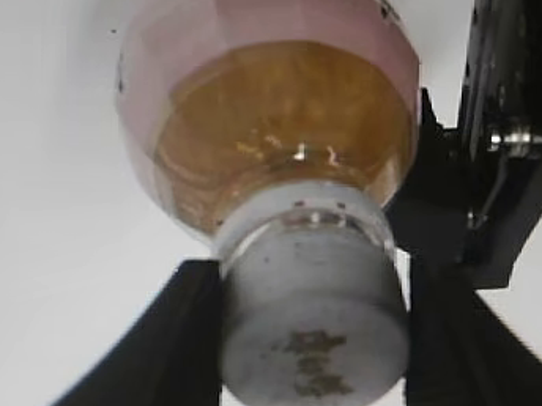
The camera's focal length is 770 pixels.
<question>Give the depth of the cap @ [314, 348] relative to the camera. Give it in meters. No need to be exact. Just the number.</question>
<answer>0.11</answer>
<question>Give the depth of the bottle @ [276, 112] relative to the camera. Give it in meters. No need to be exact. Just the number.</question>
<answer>0.13</answer>
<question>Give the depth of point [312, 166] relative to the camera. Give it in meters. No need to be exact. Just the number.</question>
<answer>0.13</answer>
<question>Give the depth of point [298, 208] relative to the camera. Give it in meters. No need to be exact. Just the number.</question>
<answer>0.12</answer>
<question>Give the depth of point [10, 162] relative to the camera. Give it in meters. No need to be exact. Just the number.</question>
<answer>0.35</answer>
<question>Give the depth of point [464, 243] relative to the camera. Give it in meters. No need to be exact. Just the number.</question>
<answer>0.19</answer>
